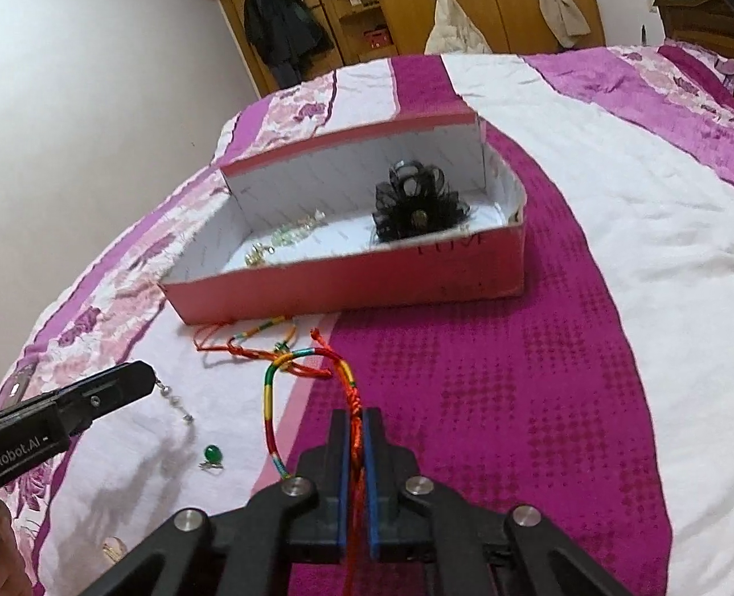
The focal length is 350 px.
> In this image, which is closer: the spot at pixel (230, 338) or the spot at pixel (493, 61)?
the spot at pixel (230, 338)
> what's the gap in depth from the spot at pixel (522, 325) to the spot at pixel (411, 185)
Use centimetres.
around 9 centimetres
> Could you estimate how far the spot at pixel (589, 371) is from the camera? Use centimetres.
around 15 centimetres
